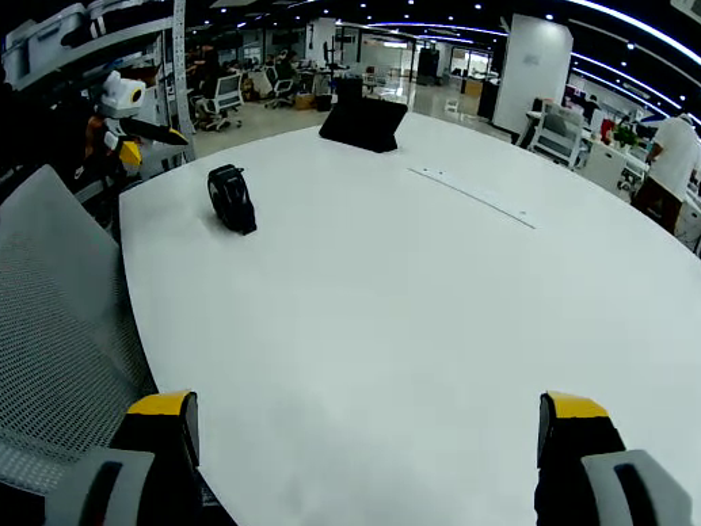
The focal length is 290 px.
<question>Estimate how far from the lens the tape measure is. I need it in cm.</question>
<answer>37.8cm</answer>
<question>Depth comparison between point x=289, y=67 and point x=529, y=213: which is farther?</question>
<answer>Point x=289, y=67</answer>
